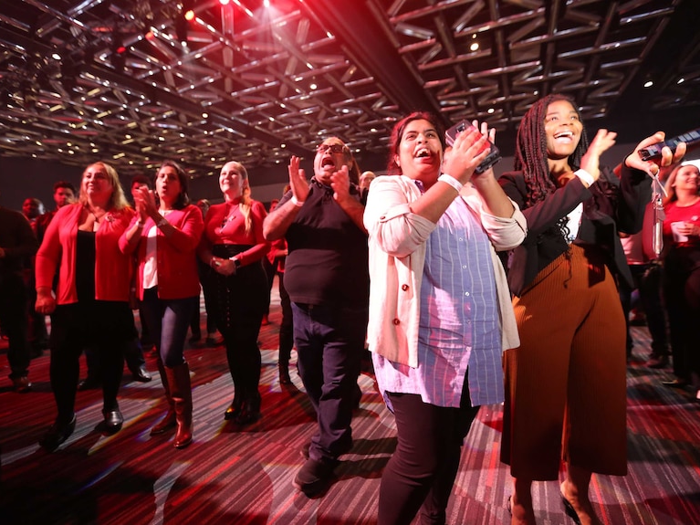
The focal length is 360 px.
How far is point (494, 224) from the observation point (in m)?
1.09

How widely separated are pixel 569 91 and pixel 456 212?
26.2ft

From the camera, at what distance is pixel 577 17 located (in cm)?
493

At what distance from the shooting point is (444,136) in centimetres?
126

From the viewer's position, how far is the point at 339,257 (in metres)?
1.86

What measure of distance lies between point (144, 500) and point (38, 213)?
548cm

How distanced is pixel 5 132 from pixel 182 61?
7.04 metres

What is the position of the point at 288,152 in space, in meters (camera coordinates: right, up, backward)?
(-2.03, 3.66, -11.94)

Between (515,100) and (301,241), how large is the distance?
777cm

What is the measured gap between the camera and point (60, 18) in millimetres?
5171

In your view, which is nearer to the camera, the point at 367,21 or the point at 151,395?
the point at 151,395

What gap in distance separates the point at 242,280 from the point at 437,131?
166cm

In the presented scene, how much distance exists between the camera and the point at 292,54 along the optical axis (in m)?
5.94

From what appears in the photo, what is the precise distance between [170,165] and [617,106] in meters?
9.26

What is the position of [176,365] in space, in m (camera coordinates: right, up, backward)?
(-1.04, -0.62, -2.16)

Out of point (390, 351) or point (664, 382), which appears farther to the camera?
point (664, 382)

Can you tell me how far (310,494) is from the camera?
1.71 m

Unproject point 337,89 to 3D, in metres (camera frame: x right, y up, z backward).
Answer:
(-0.27, 3.69, -7.63)

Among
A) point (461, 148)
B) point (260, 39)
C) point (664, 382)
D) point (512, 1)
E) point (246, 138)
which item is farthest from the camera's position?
point (246, 138)

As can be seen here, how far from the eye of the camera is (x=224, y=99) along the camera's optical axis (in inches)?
323

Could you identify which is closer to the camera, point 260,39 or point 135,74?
point 260,39

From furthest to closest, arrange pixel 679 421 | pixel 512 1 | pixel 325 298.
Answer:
pixel 512 1 > pixel 679 421 > pixel 325 298

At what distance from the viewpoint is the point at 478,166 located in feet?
3.35
